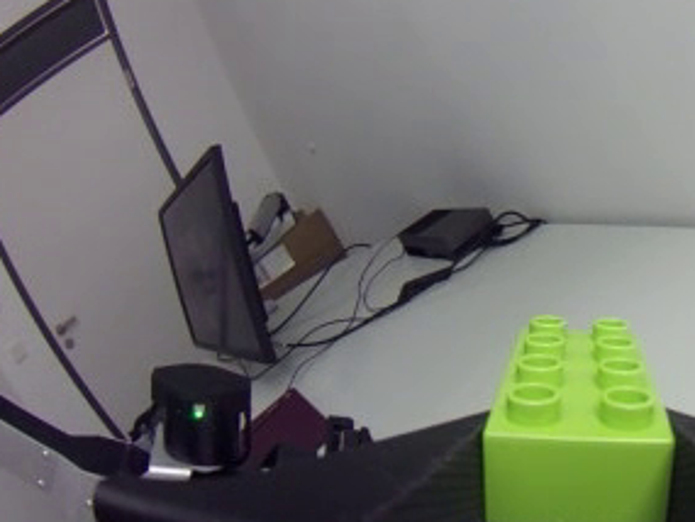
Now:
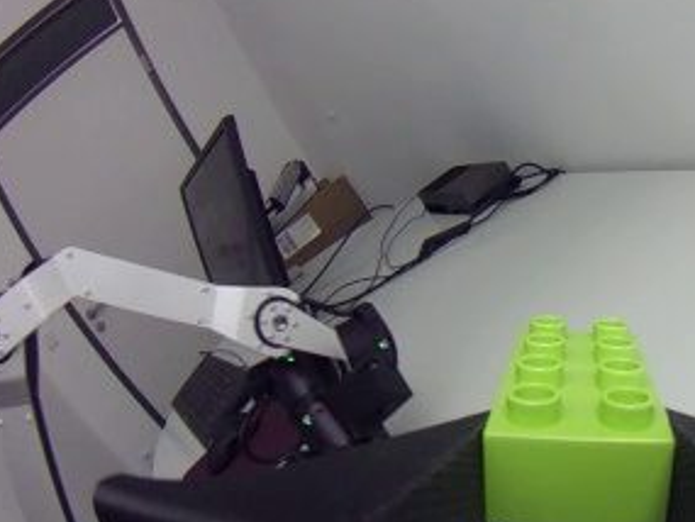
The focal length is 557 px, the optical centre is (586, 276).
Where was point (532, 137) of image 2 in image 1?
[515, 184]
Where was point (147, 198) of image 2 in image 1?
[123, 217]
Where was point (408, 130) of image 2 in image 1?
[390, 169]
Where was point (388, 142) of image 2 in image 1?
[369, 180]
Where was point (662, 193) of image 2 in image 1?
[648, 249]
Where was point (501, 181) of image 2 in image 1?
[482, 228]
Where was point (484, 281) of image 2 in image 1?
[467, 330]
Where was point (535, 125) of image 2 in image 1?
[520, 173]
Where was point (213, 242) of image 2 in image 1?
[188, 268]
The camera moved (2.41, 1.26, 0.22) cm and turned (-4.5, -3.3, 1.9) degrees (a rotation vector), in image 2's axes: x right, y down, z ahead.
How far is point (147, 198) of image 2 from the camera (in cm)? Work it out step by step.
In image 1: (123, 217)
Lens distortion: too large to triangulate
Depth by eye ≈ 205.2 cm
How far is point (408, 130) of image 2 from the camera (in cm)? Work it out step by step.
In image 1: (390, 169)
Lens distortion: too large to triangulate
Depth by eye ≈ 145.3 cm
